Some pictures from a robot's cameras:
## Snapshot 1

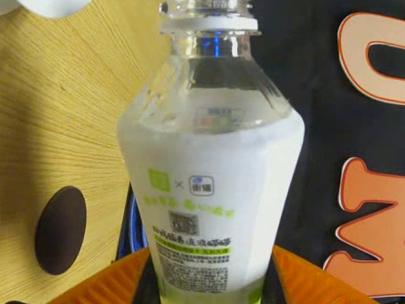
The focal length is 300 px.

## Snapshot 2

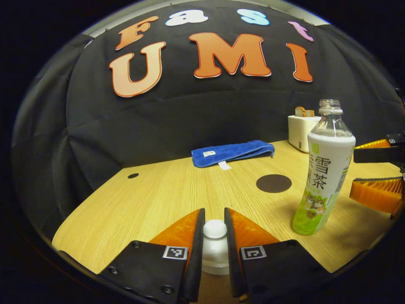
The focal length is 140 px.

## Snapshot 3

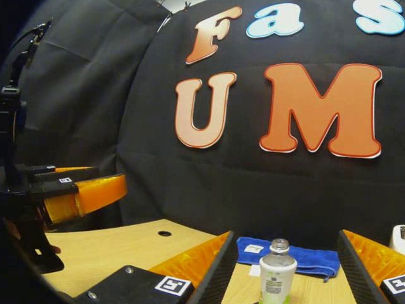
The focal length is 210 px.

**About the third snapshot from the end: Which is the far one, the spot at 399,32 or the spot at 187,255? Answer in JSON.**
{"result": "spot at 399,32"}

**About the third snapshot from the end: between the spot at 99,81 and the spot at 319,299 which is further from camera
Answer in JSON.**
{"result": "spot at 99,81"}

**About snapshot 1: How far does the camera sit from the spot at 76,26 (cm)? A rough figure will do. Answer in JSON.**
{"result_cm": 21}

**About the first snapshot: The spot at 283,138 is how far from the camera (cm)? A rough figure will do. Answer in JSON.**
{"result_cm": 7}

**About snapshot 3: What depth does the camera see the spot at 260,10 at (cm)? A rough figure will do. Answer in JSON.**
{"result_cm": 68}

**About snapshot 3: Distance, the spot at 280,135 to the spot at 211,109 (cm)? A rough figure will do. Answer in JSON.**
{"result_cm": 28}

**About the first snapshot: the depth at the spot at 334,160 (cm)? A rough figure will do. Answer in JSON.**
{"result_cm": 51}

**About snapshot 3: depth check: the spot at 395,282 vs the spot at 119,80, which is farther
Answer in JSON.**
{"result": "spot at 119,80"}

